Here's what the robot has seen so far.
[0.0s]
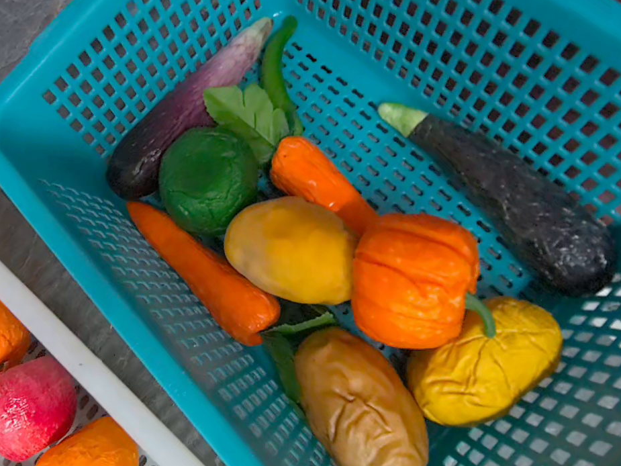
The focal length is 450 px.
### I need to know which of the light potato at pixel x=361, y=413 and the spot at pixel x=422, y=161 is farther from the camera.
spot at pixel x=422, y=161

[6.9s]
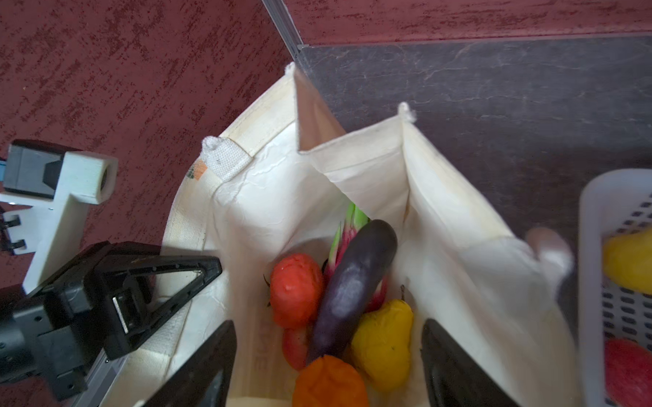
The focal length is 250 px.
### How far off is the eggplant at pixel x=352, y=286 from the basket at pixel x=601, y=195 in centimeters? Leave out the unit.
23.9

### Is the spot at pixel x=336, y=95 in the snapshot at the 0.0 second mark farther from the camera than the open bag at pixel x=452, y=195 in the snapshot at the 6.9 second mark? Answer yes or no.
yes

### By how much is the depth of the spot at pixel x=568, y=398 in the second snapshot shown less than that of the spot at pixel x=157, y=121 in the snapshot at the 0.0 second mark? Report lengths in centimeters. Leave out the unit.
19.9

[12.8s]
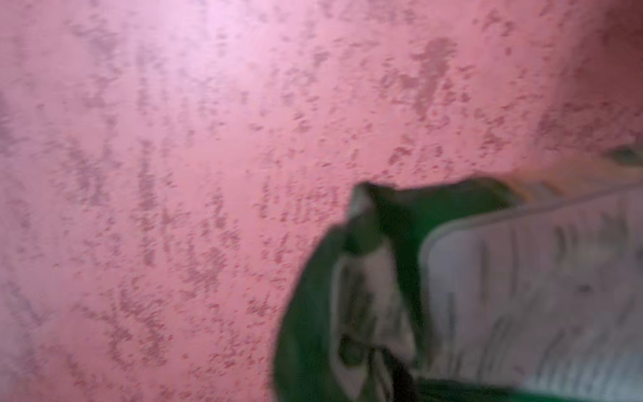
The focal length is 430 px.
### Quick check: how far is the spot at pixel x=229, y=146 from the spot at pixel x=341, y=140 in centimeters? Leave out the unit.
6.6

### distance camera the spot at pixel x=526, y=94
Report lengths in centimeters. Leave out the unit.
20.2

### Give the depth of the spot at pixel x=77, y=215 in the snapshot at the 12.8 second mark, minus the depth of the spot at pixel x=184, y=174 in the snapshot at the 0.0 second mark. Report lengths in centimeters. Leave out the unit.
4.7

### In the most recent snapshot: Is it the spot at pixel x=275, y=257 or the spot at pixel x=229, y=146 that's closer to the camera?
spot at pixel x=229, y=146

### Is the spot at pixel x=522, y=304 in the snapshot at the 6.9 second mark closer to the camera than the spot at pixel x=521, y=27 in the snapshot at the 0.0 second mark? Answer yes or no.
yes

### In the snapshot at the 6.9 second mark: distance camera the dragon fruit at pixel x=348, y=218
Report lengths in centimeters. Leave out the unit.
32.2

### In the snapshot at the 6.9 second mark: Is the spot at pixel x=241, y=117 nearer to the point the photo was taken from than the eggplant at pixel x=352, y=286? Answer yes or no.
yes

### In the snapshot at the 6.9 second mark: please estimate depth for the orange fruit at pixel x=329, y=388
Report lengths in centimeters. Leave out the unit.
22.1

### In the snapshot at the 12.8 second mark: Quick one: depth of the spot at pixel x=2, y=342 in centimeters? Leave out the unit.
47.3

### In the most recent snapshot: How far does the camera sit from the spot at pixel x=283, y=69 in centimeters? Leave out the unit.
21.9

